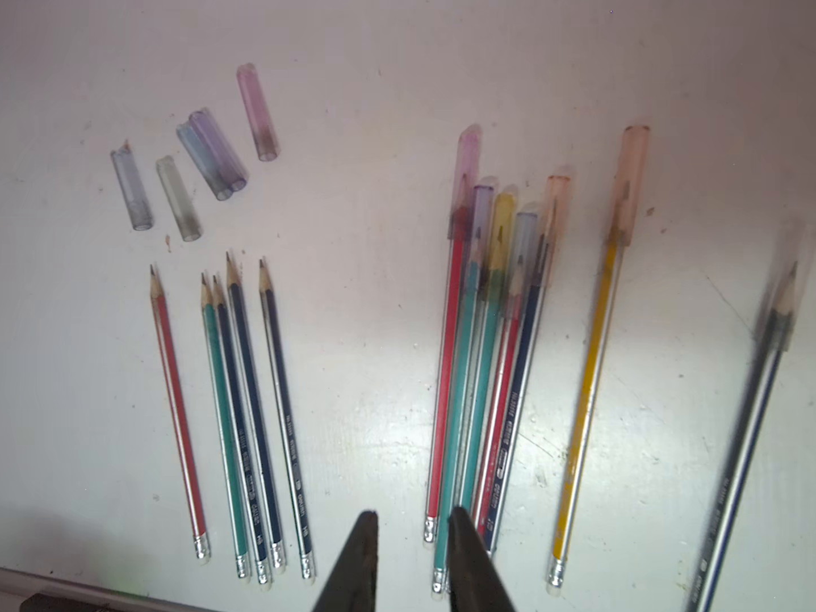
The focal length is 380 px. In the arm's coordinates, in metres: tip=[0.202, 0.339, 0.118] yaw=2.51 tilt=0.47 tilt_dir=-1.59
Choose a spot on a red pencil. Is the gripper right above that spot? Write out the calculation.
Red pencil: pixel (201, 544)
Where the gripper would land: (478, 400)
Error right in the image ≈ -0.184 m
Error up in the image ≈ -0.111 m
Image right, in the arm's axes = (cos(yaw), sin(yaw)) = (cos(2.51), sin(2.51)) = (-0.807, 0.590)
Image up, in the arm's axes = (-sin(yaw), cos(yaw)) = (-0.590, -0.807)
Move = error right · image right + error up · image up = -0.184 · (-0.807, 0.590) + (-0.111) · (-0.590, -0.807) = (0.214, -0.019) m
New position = tip + move = (0.202, 0.339) + (0.214, -0.019) = (0.416, 0.320) m
Distance to move = √(0.214² + (-0.019)²) = 0.215 m
Lined up (within 0.02 m)? 0.215 ≥ 0.02, so no
